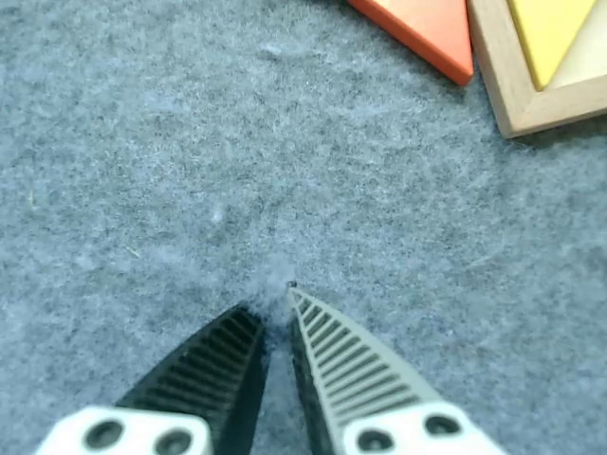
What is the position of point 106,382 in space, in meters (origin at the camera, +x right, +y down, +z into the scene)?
(-0.061, 0.048, 0.135)

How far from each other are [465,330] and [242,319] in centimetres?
6.5

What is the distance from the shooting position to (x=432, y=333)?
0.416 feet

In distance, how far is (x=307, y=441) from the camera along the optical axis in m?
0.124

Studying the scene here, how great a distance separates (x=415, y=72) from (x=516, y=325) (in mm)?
82

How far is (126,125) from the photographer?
0.142 metres

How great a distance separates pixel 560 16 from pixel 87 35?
150mm

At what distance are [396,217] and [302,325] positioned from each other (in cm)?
4.7

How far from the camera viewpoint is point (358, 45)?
137 millimetres

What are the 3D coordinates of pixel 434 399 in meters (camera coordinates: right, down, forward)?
(0.024, 0.031, 0.079)

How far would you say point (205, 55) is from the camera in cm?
14.2

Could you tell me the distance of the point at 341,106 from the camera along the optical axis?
136 mm

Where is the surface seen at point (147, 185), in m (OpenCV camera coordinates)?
(-0.050, -0.014, 0.140)

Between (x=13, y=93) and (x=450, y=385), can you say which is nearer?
(x=450, y=385)

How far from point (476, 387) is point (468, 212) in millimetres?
51

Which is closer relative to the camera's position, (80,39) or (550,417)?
(550,417)

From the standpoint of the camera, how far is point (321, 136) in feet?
0.445

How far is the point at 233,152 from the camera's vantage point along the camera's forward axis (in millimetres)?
138

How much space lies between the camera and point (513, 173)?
0.129m

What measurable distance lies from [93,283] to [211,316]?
4.0 centimetres
